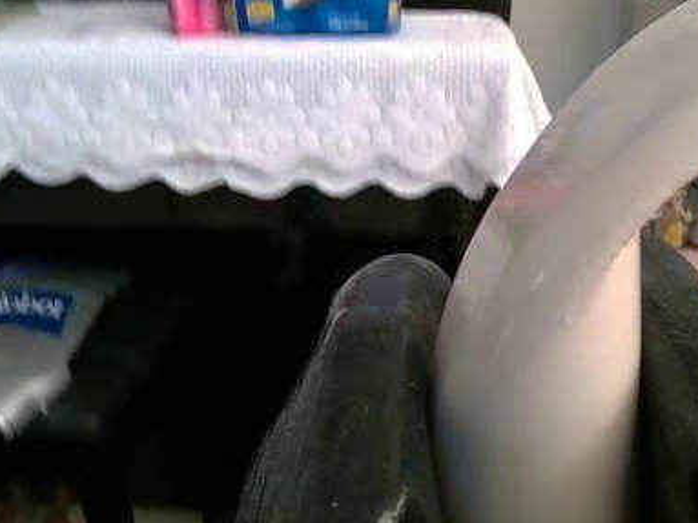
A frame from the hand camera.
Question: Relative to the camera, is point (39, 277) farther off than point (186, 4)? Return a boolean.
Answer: True

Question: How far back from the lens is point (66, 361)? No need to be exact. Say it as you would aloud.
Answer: Seventy-five centimetres

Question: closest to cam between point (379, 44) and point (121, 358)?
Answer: Point (379, 44)

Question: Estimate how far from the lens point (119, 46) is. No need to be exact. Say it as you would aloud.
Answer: Sixty-four centimetres

